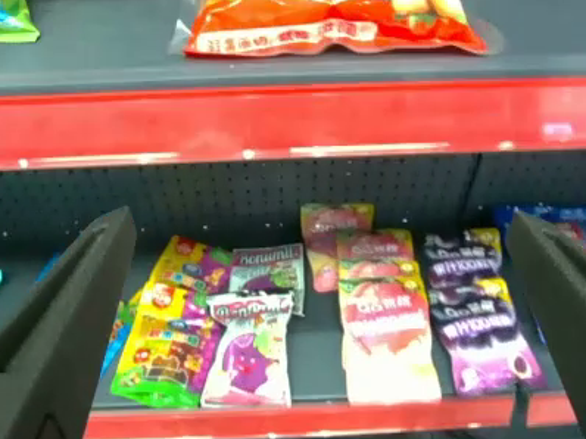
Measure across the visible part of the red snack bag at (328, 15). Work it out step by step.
Physical size ≈ 15.6 cm
Opposite edges: (198, 15), (464, 15)
Apparent size = 464 - 198 = 266 px
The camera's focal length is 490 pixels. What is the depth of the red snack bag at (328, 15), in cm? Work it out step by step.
Distance = focal length · physical size / apparent size = 490 · 15.6 / 266 = 28.7 cm
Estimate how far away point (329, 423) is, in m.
0.580
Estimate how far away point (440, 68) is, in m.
0.274
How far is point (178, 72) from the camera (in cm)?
27.6
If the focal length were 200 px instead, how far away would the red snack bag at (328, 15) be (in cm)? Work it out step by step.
Distance = focal length · physical size / apparent size = 200 · 15.6 / 266 = 11.7 cm
